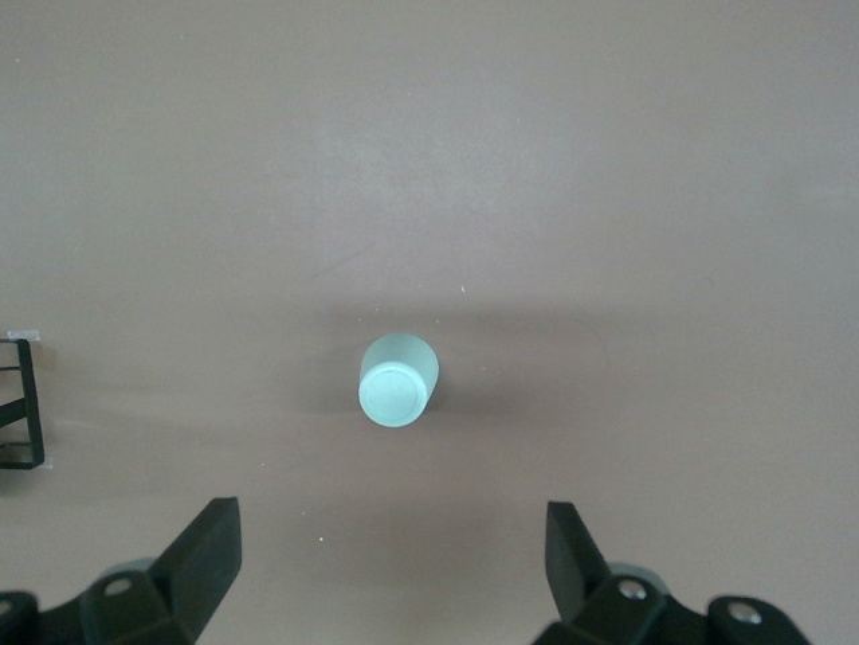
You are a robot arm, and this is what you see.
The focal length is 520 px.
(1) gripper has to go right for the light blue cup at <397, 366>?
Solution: No.
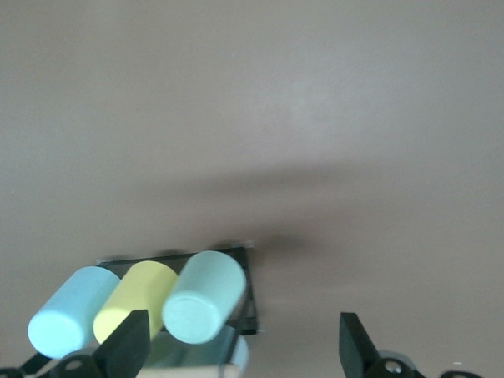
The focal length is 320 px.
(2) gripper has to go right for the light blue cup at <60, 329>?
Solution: No.
